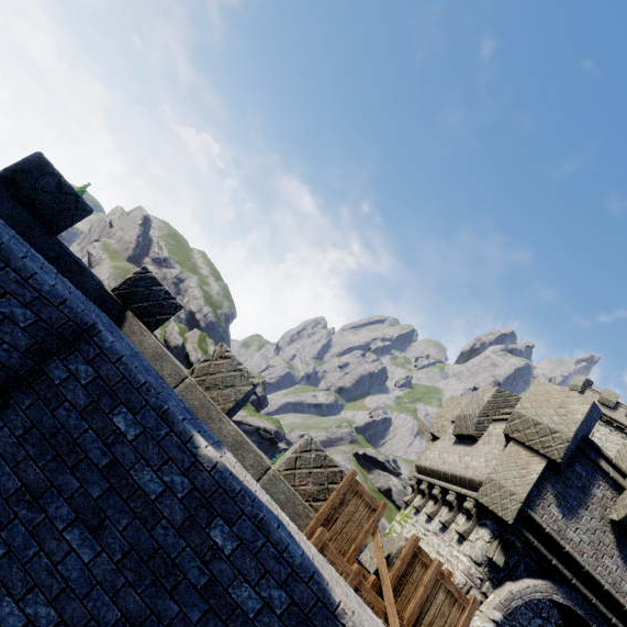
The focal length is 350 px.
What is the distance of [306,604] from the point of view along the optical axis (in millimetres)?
3577

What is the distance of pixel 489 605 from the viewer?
7.59 m

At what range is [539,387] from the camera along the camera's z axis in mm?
9113

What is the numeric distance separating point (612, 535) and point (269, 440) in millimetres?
59191

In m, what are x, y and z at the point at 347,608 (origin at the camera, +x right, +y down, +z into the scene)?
(0.35, 2.98, 3.61)

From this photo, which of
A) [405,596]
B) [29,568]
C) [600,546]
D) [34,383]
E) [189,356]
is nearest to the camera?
[29,568]

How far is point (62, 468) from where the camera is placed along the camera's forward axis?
3.77 meters

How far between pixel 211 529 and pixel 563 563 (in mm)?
8501

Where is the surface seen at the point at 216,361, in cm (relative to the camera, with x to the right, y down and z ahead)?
(-228, 115, 848)

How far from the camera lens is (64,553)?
355 centimetres

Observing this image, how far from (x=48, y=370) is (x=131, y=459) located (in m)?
1.38

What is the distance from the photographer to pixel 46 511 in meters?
3.65

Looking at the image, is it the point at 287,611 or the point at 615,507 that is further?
the point at 615,507

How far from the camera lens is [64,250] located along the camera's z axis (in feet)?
24.1

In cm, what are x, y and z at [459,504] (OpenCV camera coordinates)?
(402, 524, 960)

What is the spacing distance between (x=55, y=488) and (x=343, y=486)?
5295 millimetres

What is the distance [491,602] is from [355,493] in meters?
3.85

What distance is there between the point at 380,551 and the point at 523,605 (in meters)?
7.53

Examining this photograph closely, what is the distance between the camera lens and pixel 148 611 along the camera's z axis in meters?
3.47

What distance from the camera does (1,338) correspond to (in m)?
3.81

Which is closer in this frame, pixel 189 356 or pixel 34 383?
pixel 34 383

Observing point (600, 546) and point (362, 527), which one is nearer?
point (362, 527)

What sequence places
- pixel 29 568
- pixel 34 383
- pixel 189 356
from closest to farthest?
pixel 29 568, pixel 34 383, pixel 189 356
